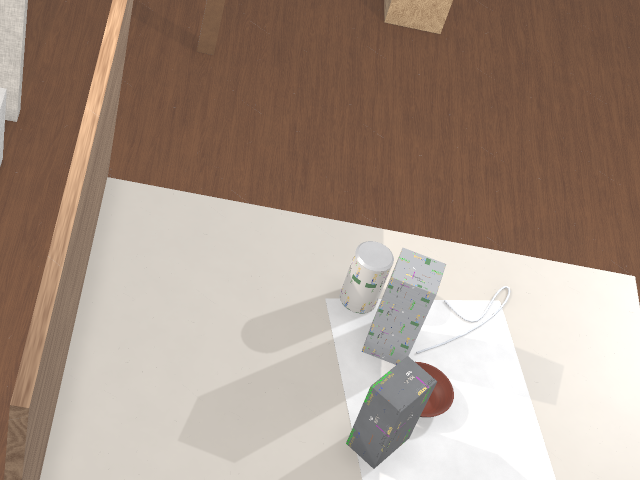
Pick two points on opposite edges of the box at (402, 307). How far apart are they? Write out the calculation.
Real span ≈ 7.5 cm
Opposite edges: (382, 299), (426, 316)
Span in the image = √((426 − 382)² + (316 − 299)²) = 47 px
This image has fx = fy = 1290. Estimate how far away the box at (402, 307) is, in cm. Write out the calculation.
Depth = focal length × real span / span in the image = 1290 × 7.5 / 47 = 205.9 cm
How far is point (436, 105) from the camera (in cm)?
384.3
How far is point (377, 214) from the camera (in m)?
3.485
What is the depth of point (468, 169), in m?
3.686
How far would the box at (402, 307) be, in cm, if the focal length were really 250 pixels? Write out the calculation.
Depth = focal length × real span / span in the image = 250 × 7.5 / 47 = 39.9 cm
